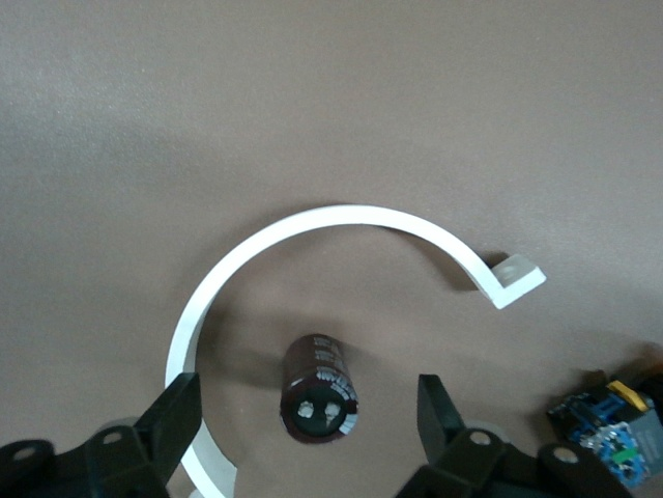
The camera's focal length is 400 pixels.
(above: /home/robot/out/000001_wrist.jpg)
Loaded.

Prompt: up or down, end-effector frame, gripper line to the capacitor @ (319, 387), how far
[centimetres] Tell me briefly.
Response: About 1.4 centimeters up.

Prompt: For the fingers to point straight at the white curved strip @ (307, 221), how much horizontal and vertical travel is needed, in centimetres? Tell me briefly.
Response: About 0.0 centimeters to the left and 7.5 centimeters up.

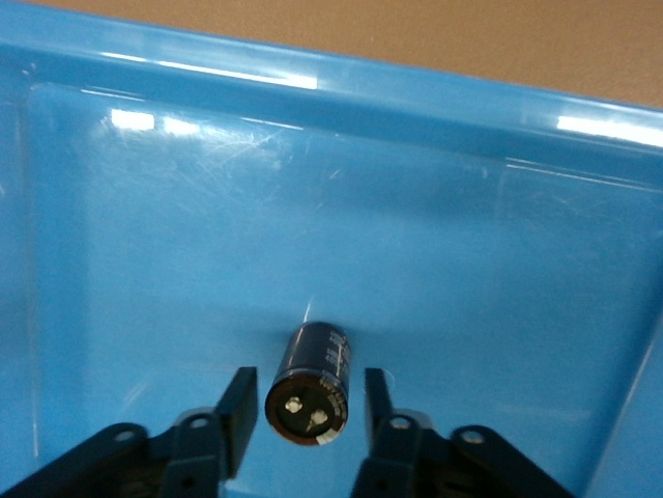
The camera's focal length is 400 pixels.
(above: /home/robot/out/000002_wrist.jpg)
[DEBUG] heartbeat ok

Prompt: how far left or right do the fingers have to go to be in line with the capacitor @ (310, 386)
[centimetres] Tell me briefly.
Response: For the capacitor @ (310, 386): 0.2 centimeters to the right.

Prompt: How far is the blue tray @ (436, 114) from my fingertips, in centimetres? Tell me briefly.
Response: About 12.1 centimeters straight-line.

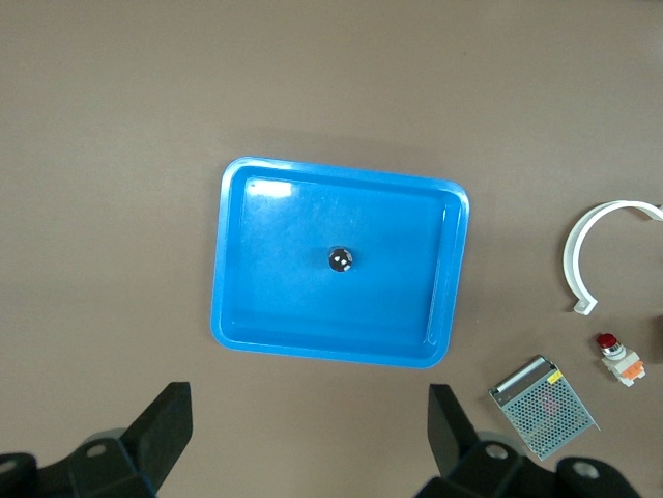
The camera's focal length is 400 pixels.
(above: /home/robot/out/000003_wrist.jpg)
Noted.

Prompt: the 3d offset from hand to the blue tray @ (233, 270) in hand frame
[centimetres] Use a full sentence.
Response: Shift 13.2 centimeters to the left, 0.4 centimeters up and 40.1 centimeters forward.

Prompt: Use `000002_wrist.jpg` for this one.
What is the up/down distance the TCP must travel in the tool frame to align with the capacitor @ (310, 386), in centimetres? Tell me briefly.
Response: Just 1.9 centimeters up.

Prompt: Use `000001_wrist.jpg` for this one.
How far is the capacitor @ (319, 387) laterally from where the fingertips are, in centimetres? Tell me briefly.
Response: Close to 0.5 centimeters to the right.

